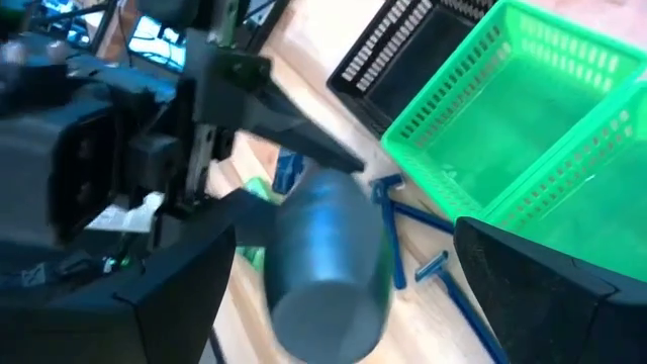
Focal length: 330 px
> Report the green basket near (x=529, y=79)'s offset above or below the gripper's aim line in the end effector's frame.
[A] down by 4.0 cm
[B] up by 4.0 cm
B
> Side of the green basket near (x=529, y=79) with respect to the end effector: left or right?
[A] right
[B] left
A
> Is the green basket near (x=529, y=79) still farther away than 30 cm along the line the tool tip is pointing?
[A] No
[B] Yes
A
